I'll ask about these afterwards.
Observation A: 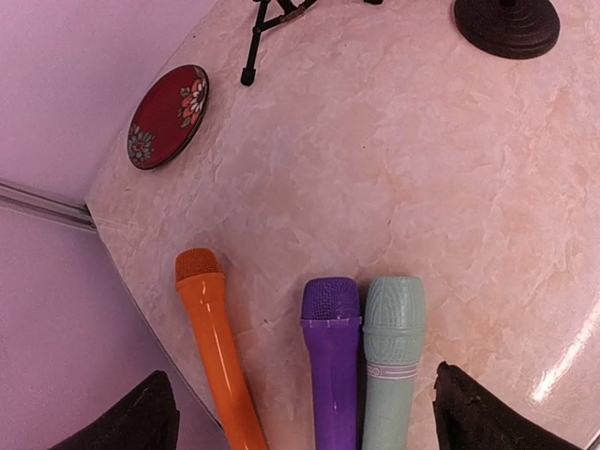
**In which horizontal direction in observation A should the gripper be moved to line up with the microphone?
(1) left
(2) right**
2

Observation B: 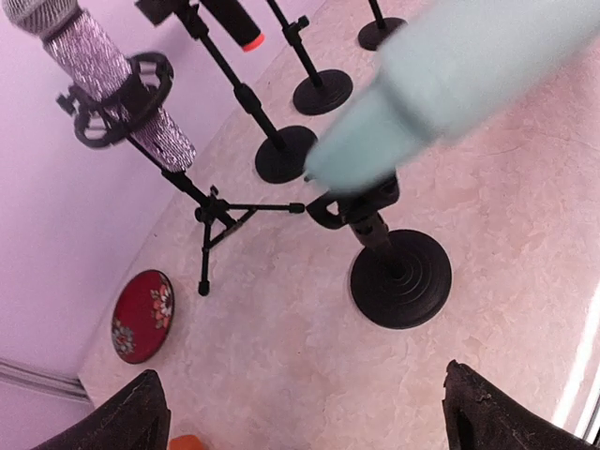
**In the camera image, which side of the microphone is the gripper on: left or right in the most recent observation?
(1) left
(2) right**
2

